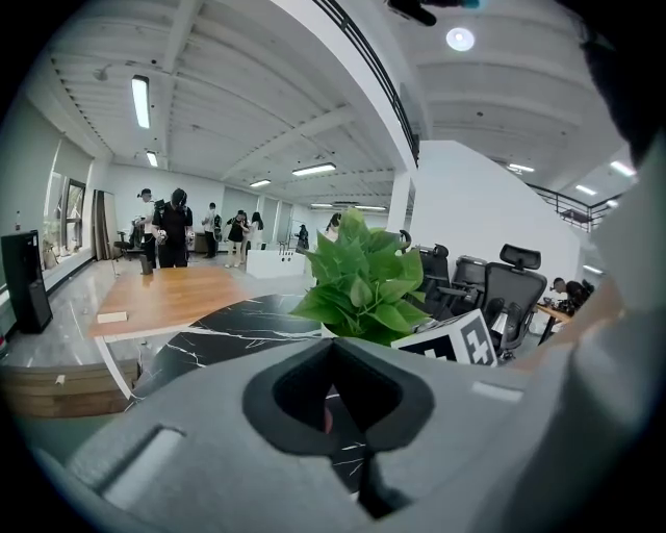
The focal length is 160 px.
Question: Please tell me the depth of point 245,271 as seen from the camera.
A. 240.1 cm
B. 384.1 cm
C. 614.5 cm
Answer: B

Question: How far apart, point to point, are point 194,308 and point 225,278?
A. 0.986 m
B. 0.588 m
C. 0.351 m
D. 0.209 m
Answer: B

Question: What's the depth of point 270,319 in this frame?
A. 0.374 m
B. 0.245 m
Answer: A

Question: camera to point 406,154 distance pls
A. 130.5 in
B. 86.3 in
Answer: B

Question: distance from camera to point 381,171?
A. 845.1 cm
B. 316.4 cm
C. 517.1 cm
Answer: B

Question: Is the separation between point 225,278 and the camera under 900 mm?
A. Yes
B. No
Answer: B

